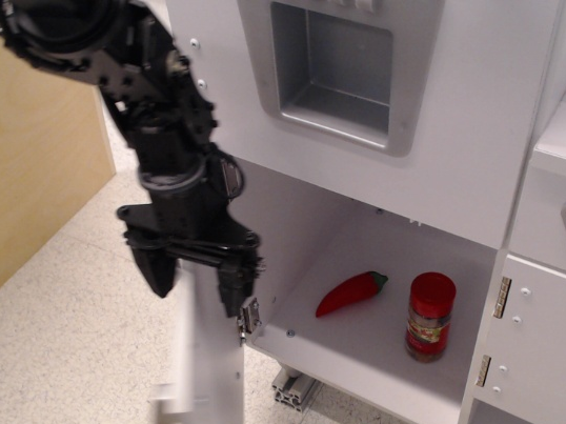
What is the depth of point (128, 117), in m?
0.365
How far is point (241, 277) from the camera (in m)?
0.412
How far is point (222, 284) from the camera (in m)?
0.416
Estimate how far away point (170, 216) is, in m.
0.393
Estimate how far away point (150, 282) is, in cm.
44.8
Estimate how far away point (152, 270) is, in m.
0.437
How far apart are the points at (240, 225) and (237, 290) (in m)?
0.043
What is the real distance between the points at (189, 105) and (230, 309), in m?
0.149
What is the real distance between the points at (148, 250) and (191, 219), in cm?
5.5
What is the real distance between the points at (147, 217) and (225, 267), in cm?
6.4
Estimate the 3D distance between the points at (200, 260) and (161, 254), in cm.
3.7
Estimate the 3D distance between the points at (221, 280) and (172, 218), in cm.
5.1
